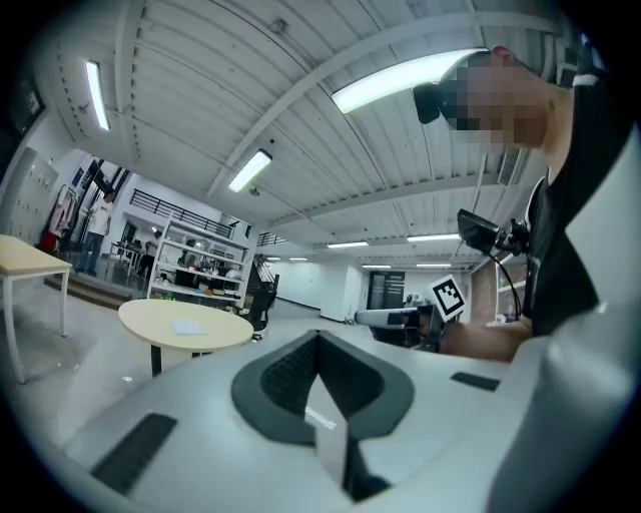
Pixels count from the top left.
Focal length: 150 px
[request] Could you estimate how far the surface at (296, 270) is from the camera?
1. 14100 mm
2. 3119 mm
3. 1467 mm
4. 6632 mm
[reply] 4
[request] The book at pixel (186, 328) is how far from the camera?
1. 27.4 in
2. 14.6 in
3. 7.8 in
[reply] 1
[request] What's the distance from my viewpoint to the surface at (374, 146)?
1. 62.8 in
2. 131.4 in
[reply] 1
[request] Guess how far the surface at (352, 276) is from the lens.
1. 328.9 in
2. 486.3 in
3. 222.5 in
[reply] 3
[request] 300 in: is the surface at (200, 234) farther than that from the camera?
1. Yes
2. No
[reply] 2
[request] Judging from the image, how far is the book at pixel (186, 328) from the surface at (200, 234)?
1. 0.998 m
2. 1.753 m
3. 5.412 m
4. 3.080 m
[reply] 4
